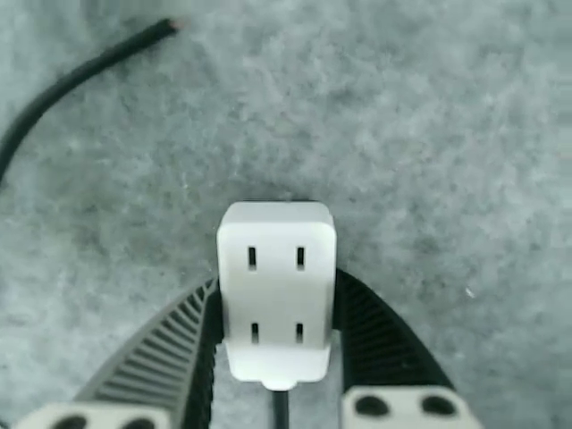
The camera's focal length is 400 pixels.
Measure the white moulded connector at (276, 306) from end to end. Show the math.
True size ≈ 5.4 cm
Opposite edges: (276, 202), (276, 390)
Apparent size = 390 − 202 = 188 px
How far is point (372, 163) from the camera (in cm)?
11.1
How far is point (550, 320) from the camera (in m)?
0.12
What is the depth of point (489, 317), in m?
0.12
